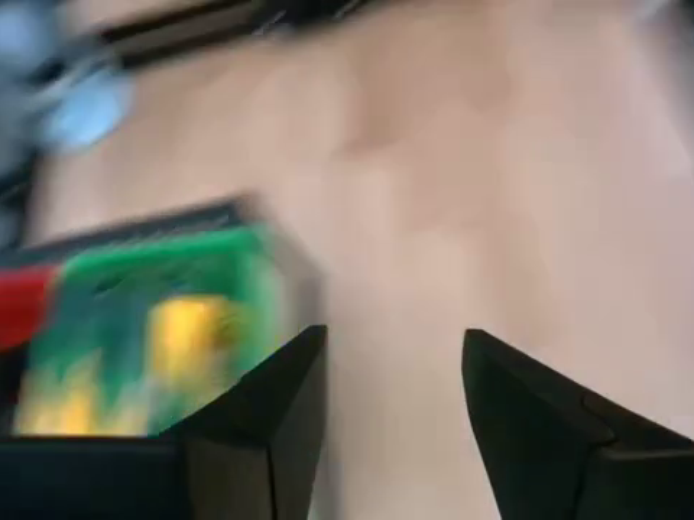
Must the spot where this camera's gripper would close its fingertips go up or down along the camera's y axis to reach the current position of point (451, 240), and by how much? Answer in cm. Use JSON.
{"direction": "up", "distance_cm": 3.7}

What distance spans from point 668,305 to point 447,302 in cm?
16.9

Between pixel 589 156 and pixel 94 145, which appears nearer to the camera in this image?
pixel 589 156

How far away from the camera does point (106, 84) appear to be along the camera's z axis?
0.550 m

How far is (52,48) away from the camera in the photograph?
47.6 cm

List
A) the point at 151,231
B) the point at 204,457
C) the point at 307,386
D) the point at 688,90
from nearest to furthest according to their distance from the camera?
1. the point at 204,457
2. the point at 307,386
3. the point at 151,231
4. the point at 688,90

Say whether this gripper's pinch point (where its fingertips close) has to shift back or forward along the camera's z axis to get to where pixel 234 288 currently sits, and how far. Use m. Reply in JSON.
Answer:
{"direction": "forward", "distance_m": 0.146}

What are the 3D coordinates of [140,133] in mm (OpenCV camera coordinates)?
(-241, -148, 547)

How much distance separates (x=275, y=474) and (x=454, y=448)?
334 mm

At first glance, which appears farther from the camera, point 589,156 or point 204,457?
point 589,156

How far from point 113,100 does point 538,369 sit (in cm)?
61.0

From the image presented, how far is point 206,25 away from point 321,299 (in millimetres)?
376

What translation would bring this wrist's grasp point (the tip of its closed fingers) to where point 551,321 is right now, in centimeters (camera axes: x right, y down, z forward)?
(15.4, 2.9, 26.5)

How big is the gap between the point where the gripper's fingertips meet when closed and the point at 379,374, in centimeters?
29.3

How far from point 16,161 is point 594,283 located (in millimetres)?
639

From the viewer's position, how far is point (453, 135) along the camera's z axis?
454 mm

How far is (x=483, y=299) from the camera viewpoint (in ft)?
1.290

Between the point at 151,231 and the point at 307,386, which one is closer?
the point at 307,386

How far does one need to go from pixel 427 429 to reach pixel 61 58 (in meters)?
0.514

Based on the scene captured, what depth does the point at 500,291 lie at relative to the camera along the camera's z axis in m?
0.392

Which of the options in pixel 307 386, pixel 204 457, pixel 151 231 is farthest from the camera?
pixel 151 231

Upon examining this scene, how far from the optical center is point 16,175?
1.801 ft

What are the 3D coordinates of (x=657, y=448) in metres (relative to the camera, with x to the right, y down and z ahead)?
(0.038, 0.023, 0.057)

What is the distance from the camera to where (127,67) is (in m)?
0.583

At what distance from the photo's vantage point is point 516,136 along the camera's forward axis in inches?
17.24

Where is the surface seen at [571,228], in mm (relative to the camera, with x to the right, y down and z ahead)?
(191, -26, 397)

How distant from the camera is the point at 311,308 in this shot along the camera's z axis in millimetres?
427
